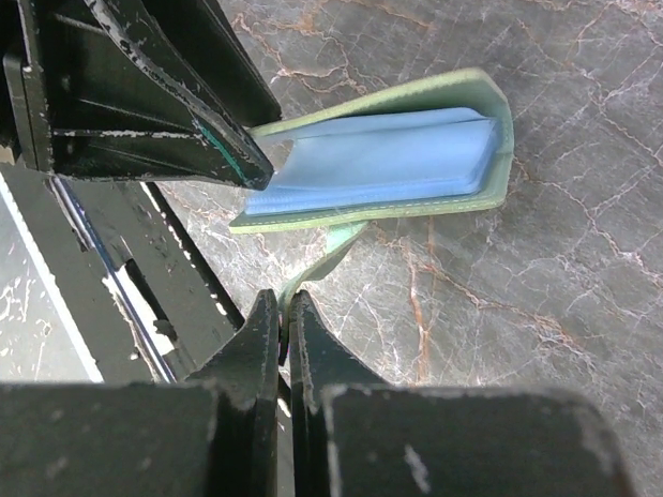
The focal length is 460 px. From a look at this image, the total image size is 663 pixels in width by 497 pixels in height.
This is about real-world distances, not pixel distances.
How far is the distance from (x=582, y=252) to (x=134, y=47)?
17.9 centimetres

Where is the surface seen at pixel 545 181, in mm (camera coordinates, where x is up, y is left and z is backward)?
(28, -88, -199)

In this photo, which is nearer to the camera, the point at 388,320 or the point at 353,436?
the point at 353,436

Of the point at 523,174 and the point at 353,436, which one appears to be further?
the point at 523,174

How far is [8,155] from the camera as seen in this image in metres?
0.14

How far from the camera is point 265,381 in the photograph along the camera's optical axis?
7.7 centimetres

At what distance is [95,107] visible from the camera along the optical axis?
14.6cm

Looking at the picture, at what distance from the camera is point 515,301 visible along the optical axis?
20.3cm

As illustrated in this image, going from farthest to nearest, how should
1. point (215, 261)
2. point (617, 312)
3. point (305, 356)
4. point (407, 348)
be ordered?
point (215, 261) → point (407, 348) → point (617, 312) → point (305, 356)

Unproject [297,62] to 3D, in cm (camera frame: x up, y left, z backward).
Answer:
(10.0, 1.9, -24.9)

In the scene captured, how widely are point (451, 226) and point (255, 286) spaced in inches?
4.38

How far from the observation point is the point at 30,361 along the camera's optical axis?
34.5cm

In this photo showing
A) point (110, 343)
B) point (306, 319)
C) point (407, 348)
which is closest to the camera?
point (306, 319)

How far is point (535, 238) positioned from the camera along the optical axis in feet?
0.66

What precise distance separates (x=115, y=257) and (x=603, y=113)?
0.947ft

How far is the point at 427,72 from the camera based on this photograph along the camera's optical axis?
8.65 inches

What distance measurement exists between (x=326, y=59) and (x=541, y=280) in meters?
0.15

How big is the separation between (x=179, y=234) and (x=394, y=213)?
0.17 meters

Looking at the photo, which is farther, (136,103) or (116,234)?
(116,234)

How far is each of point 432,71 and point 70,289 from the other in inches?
11.14

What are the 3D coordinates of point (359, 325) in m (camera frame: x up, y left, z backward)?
(-0.038, -0.013, -0.233)

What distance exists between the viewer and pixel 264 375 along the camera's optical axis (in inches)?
3.18

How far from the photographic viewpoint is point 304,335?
4.02 inches
